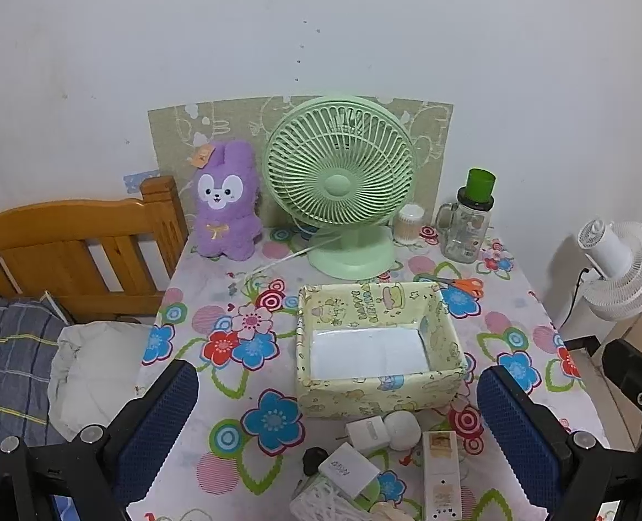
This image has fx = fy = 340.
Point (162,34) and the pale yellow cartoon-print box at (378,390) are 67 centimetres apart.
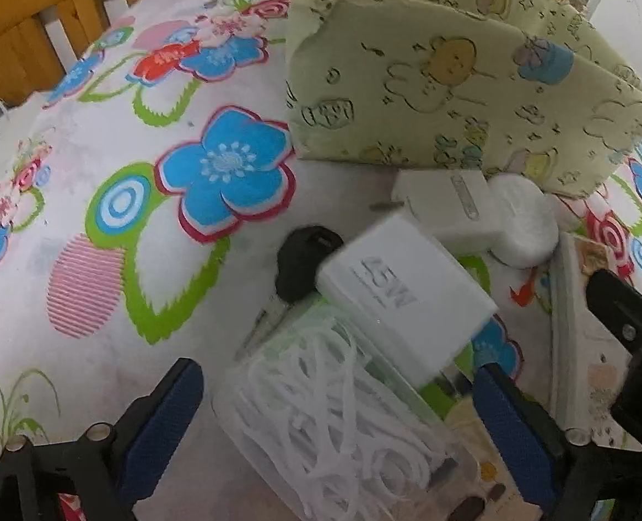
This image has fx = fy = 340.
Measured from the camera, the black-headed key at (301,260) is 16 centimetres away.
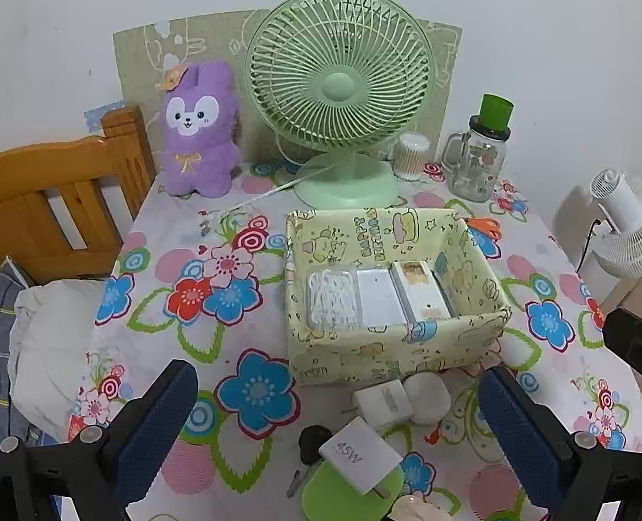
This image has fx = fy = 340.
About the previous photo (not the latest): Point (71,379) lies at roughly 13 centimetres from the camera.
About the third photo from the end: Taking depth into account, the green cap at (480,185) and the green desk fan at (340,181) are 28 centimetres apart.
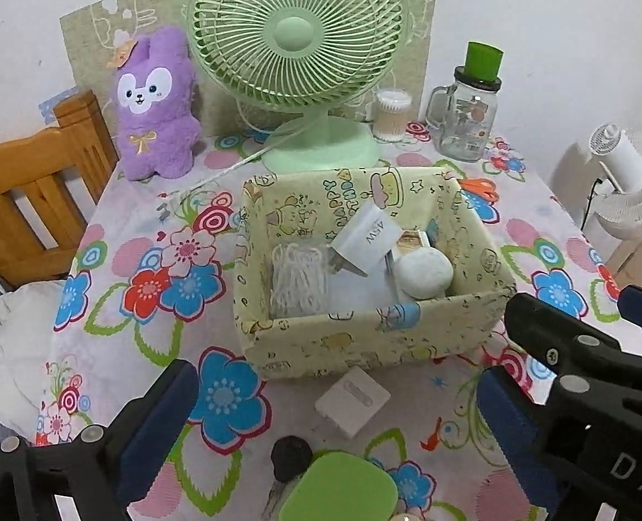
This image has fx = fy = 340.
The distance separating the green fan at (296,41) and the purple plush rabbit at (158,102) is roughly 24 centimetres.
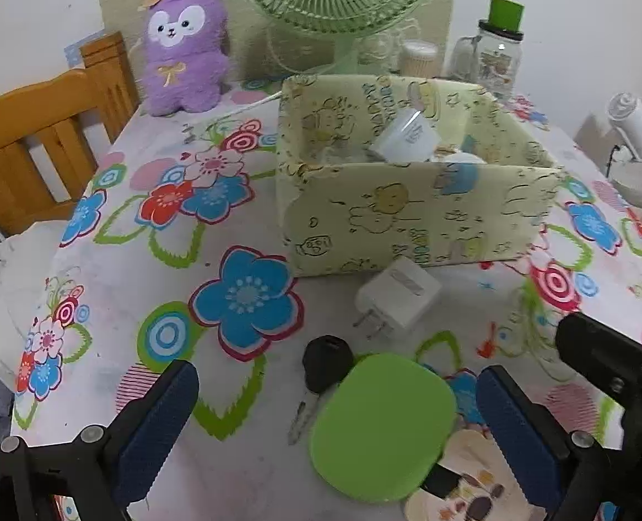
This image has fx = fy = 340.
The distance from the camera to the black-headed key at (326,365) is 21 centimetres.
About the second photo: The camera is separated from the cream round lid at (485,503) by 11 centimetres.
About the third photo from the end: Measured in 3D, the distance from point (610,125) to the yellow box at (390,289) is 80 centimetres.
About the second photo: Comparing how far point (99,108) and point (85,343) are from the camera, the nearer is point (85,343).
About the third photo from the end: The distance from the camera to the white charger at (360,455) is 25 centimetres.
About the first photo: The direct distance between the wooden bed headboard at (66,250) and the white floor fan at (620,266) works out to 146 centimetres.
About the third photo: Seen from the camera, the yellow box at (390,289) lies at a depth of 40 centimetres.
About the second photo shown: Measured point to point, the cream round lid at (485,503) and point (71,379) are 21 centimetres apart.
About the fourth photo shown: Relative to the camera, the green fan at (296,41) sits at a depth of 26 centimetres.
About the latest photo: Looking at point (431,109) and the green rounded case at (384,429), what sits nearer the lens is the green rounded case at (384,429).
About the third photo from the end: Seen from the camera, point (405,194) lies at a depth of 57 centimetres.
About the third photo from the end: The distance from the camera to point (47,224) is 62 centimetres.
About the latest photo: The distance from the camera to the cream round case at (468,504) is 14 centimetres.
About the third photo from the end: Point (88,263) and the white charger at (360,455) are 79 centimetres apart.
